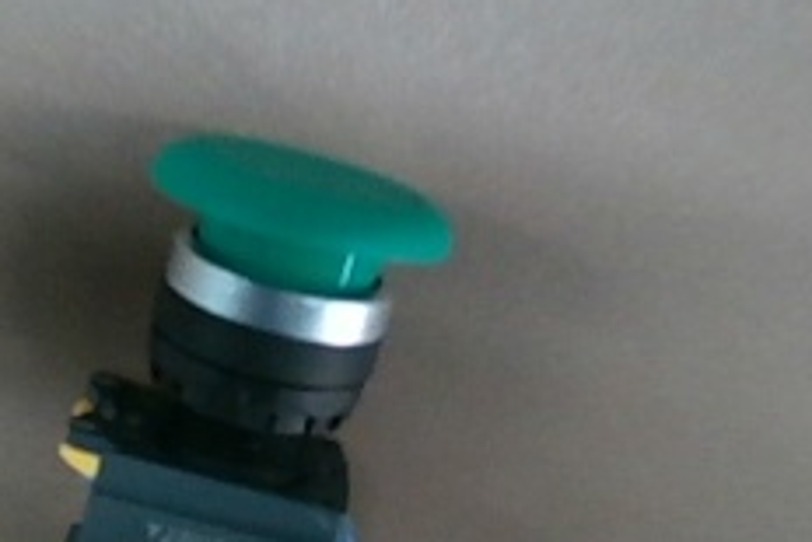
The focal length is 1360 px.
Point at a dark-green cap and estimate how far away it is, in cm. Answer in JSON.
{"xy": [292, 218], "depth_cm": 16.1}
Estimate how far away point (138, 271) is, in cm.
19.2
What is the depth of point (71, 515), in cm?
19.7
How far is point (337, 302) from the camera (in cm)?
16.5
